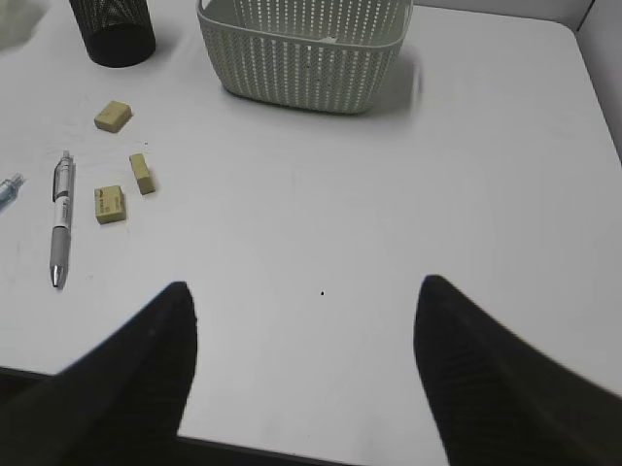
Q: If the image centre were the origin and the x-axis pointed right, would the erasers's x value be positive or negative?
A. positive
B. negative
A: B
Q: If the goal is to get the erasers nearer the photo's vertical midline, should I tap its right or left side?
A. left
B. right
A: A
